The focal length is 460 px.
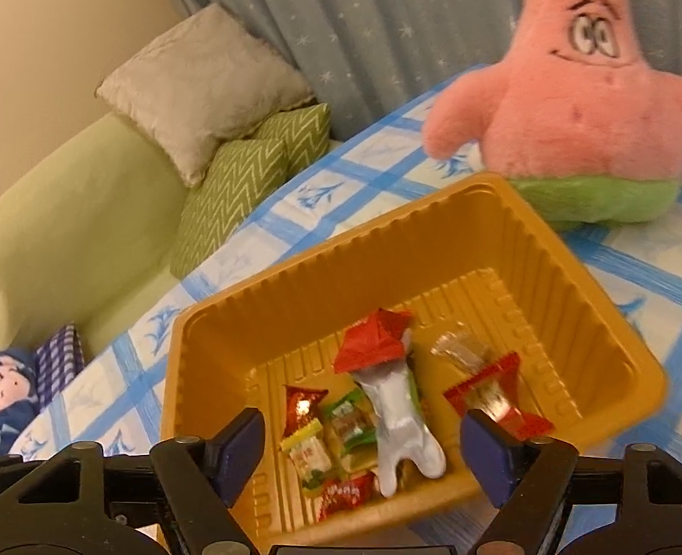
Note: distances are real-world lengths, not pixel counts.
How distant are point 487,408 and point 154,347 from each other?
0.35m

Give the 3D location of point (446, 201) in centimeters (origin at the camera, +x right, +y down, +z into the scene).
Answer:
(7.5, -5.5, 32.8)

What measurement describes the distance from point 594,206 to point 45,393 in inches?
42.12

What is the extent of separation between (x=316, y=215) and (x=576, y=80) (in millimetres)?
311

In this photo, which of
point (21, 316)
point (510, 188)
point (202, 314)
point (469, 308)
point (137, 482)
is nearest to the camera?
point (137, 482)

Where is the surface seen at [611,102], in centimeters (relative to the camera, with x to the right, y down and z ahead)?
(17.0, -11.4, 24.8)

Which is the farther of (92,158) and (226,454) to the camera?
(92,158)

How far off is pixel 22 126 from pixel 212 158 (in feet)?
2.25

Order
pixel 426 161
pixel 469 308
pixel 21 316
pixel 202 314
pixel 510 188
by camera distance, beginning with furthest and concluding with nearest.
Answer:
pixel 21 316 → pixel 426 161 → pixel 202 314 → pixel 469 308 → pixel 510 188

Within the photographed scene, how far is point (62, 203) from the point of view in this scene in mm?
1084

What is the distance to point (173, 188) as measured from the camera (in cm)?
121.5

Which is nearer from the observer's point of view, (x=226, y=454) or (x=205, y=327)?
(x=226, y=454)

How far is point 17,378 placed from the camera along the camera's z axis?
2.882ft

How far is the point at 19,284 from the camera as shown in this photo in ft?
3.41

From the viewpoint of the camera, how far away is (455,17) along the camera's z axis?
69.7cm

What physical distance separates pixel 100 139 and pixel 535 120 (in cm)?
118.8

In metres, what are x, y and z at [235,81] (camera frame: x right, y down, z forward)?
(-0.270, -0.500, 1.102)

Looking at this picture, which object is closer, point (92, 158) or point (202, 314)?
point (202, 314)

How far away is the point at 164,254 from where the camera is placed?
126.6 cm

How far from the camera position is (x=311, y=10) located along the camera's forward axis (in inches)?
38.92

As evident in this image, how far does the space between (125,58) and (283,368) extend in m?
1.35

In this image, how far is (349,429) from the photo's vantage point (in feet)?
0.92

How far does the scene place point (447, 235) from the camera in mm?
339
